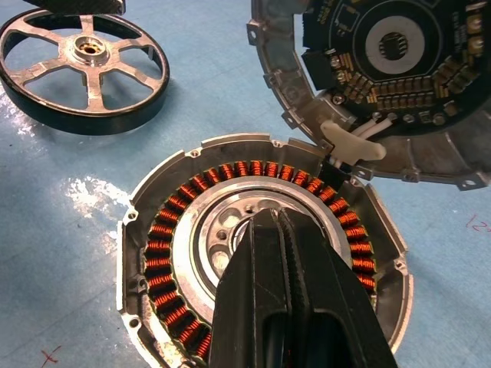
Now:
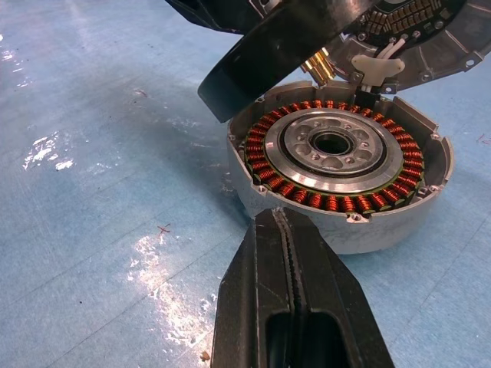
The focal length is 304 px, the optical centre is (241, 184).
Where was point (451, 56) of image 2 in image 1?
[447, 164]
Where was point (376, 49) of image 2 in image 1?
[354, 120]
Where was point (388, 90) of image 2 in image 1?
[361, 173]
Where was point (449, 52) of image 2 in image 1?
[446, 158]
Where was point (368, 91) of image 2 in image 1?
[337, 167]
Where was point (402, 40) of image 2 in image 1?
[388, 120]
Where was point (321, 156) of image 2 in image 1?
hidden
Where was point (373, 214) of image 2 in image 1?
out of view
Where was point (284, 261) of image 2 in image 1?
on the gripper
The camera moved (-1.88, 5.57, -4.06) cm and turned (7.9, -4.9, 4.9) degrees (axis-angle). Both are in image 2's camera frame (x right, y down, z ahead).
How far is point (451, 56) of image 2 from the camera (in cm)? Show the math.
Match in image 1: (447, 164)
Lens distortion: small
Corrected for the turn = (447, 164) rotated by (-7.9, 4.9, -4.9) degrees = (486, 186)
Parallax in y = 186 - 56 = 130 px
Pixels from centre = 186 - 184 = 2 px
Depth = (focal length · move down - pixels from centre · move ahead) / parallax = (304 · 5.57 - 2 · (-4.06)) / 130 = (1693.28 - (-8.12)) / 130 = 1701.4 / 130 = 13.1 cm
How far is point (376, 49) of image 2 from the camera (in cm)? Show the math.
Match in image 1: (354, 120)
Lens distortion: small
Corrected for the turn = (354, 120) rotated by (-7.9, 4.9, -4.9) degrees = (378, 151)
Parallax in y = 151 - 49 = 102 px
Pixels from centre = 151 - 184 = -33 px
Depth = (focal length · move down - pixels from centre · move ahead) / parallax = (304 · 5.57 - (-33) · (-4.06)) / 102 = (1693.28 - 133.98) / 102 = 1559.3 / 102 = 15.3 cm
